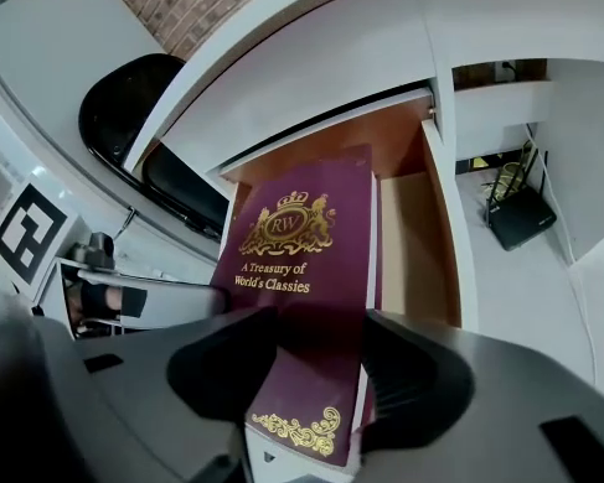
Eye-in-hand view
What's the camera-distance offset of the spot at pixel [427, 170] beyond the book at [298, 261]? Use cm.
My estimate is 7.6 cm.
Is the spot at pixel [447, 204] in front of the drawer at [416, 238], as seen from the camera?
yes
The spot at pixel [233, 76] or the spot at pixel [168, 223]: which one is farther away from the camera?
Looks like the spot at pixel [168, 223].
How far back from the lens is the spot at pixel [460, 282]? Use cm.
About 10.1 cm from the camera.
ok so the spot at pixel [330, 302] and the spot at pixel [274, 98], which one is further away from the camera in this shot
The spot at pixel [274, 98], by depth.
